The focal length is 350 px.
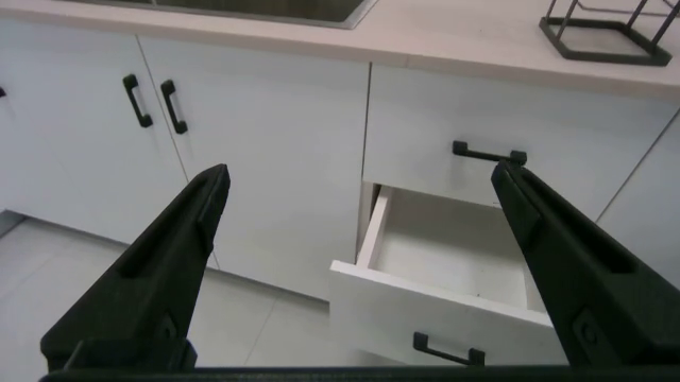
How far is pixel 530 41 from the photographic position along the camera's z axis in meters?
0.48

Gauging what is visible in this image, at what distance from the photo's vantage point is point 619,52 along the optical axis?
0.45m

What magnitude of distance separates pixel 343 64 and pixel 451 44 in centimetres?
14.9

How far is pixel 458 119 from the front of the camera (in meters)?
0.49

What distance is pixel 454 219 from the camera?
0.78 m

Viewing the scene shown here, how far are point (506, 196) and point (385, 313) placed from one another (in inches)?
16.75

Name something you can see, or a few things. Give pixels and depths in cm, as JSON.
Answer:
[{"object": "cabinet doors", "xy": [149, 101], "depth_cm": 63.0}]

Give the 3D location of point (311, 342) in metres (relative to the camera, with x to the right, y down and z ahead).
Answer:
(-0.071, 0.386, 0.918)

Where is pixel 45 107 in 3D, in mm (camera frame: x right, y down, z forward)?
(-616, -188, 723)

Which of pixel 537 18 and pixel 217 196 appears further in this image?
pixel 537 18

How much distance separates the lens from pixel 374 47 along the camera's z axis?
0.46m

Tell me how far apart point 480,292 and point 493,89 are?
0.38 m

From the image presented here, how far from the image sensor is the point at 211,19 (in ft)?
1.77

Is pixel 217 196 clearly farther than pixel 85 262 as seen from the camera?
No

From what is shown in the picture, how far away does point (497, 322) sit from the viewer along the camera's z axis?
1.475 feet

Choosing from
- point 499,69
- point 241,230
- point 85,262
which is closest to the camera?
point 499,69

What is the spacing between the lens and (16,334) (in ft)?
3.03

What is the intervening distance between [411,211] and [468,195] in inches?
8.88
